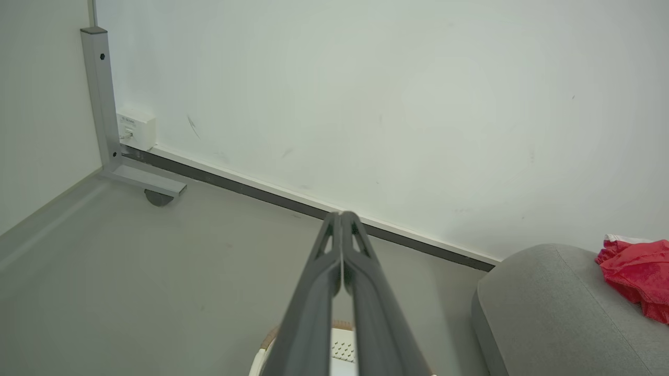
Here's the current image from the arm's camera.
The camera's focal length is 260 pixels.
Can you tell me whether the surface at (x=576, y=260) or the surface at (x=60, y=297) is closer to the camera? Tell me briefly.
Closer: the surface at (x=60, y=297)
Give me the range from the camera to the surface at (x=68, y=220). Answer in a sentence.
That's 54.1 centimeters.
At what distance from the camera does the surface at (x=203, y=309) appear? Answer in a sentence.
The depth is 50.8 centimeters.
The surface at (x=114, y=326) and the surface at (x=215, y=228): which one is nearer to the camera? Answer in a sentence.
The surface at (x=114, y=326) is nearer.
